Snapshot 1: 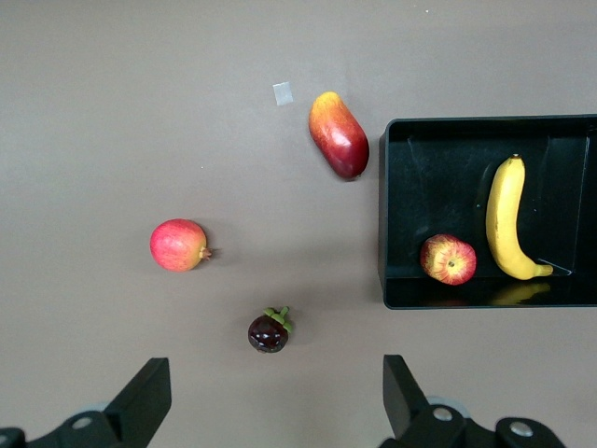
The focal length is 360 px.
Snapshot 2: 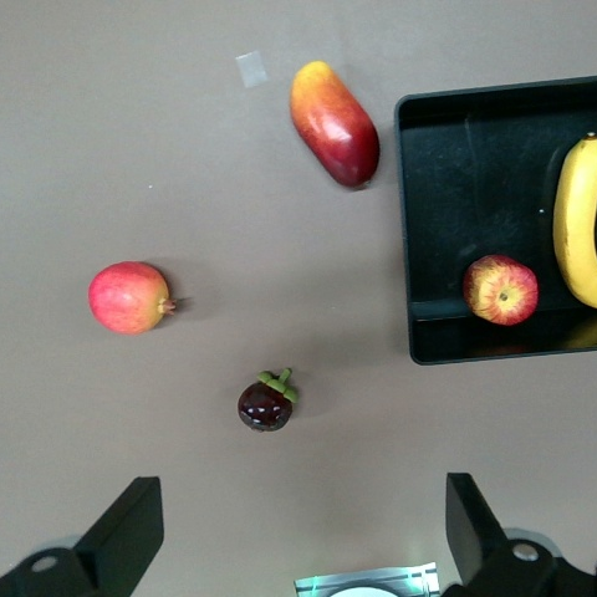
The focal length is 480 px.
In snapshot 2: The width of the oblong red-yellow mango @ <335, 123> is 6.3 centimeters.
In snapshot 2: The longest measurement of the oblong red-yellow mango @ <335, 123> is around 11.7 centimeters.
